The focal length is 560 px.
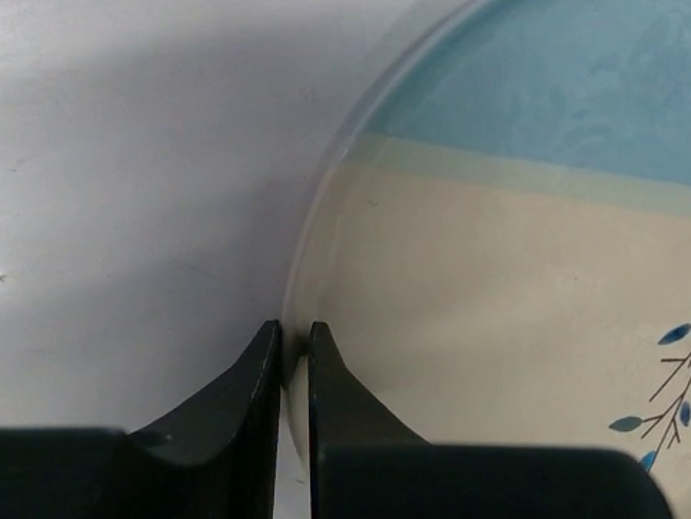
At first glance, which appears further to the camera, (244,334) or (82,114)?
(244,334)

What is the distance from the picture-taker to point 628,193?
0.588 ft

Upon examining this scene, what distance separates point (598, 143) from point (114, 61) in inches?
5.28

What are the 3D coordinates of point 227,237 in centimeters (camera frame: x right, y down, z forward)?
(-2.9, -0.5, 13.8)

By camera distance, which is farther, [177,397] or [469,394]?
[469,394]

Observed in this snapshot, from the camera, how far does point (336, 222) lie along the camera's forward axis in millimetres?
145

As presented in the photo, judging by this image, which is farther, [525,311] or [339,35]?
[525,311]

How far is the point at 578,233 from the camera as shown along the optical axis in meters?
0.176

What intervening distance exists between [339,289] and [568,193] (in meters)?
0.076

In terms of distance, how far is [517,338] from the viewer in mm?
180

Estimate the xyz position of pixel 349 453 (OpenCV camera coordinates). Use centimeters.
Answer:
(0.0, 1.2, 3.4)

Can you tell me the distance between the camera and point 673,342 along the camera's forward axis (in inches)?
8.37

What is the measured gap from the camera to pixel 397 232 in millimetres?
152

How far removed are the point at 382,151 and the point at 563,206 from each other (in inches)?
2.47

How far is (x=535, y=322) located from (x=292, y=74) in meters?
0.108

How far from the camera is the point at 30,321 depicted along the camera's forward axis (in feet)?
0.405

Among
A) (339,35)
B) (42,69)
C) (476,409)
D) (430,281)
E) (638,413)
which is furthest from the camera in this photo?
(638,413)

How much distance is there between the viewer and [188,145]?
12.8 cm

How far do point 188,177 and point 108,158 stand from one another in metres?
0.018

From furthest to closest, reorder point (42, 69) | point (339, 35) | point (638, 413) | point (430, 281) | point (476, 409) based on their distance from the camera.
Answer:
point (638, 413) → point (476, 409) → point (430, 281) → point (339, 35) → point (42, 69)

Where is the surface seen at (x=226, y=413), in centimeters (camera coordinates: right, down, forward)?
(-1.8, 2.4, 8.5)

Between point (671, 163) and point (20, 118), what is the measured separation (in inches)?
7.25

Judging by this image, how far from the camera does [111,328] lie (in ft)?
0.433
